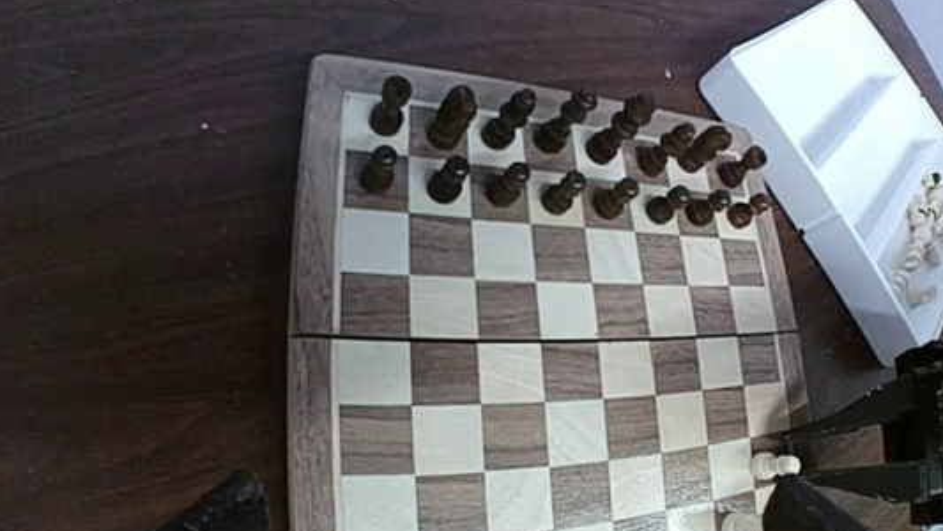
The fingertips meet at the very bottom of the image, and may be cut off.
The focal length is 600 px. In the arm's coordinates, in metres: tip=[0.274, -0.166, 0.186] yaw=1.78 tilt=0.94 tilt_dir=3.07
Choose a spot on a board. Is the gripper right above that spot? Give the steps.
Board: at (536, 397)
Going straight down, the gripper lands at: (382, 492)
Offset right in the picture ~ 0.067 m
Offset up in the picture ~ 0.045 m
Picture right, in the arm's axes = (cos(yaw), sin(yaw)) = (cos(1.78), sin(1.78)) = (-0.208, 0.978)
Picture up, in the arm's axes = (-sin(yaw), cos(yaw)) = (-0.978, -0.208)
Move = offset right * picture right + offset up * picture up = 0.067 * (-0.208, 0.978) + 0.045 * (-0.978, -0.208) = (-0.058, 0.056) m
Goal = tip + move = (0.274, -0.166) + (-0.058, 0.056) = (0.216, -0.110) m
Distance to move = sqrt((-0.058)**2 + 0.056**2) = 0.081 m
Lined up (within 0.02 m)? 0.081 >= 0.02, so no
